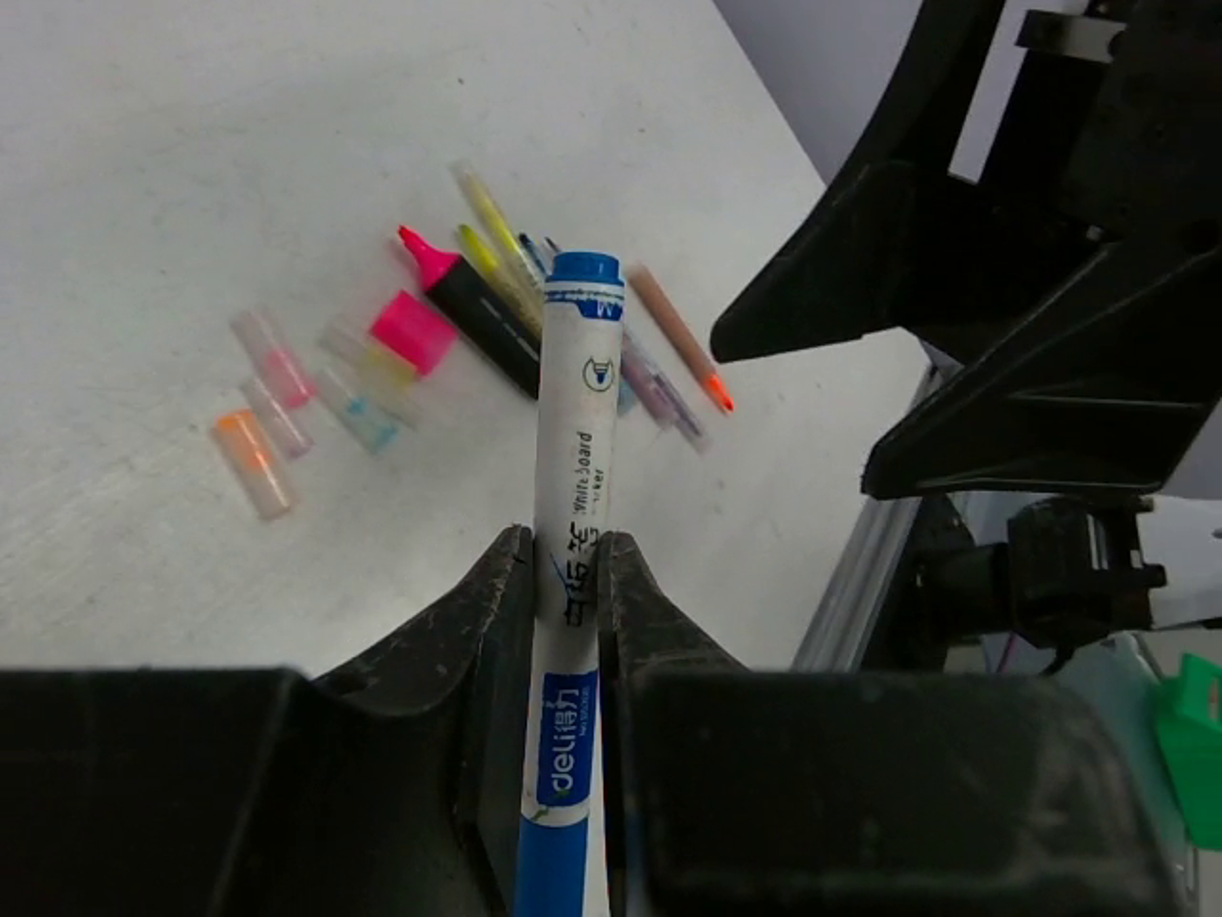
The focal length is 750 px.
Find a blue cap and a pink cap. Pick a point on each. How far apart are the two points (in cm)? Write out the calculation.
Blue cap: pixel (575, 266), depth ~ 13.8 cm
Pink cap: pixel (409, 329), depth ~ 31.6 cm
Difference across the image ~ 7.8 cm
Depth difference = 31.6 - 13.8 = 17.8 cm
Distance = sqrt(difference across the image**2 + depth difference**2) = sqrt(7.8**2 + 17.8**2) = 19.4 cm
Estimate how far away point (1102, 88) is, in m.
0.179
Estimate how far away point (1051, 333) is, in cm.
15.7
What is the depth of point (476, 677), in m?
0.080
